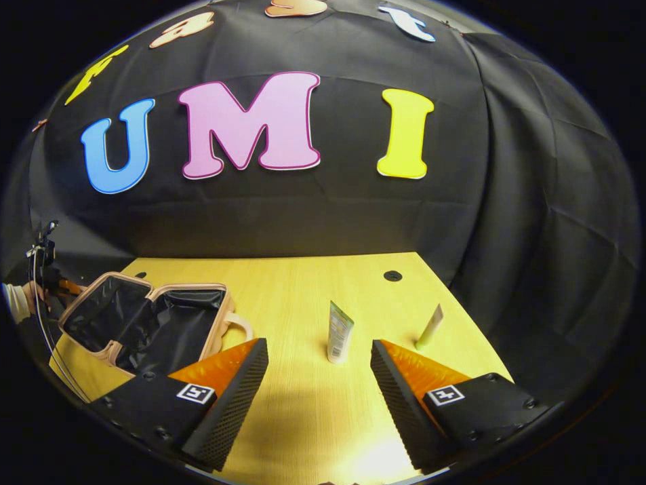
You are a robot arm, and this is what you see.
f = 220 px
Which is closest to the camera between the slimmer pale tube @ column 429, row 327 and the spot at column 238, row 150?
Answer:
slimmer pale tube @ column 429, row 327
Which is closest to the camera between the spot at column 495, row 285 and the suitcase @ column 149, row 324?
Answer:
suitcase @ column 149, row 324
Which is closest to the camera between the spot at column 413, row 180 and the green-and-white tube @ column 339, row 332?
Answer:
green-and-white tube @ column 339, row 332
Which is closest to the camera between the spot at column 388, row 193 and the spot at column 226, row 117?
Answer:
spot at column 226, row 117
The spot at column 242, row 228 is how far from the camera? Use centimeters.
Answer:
60.2
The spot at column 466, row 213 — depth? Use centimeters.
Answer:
67.2
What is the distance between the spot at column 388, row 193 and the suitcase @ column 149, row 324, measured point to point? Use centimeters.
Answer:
74.5
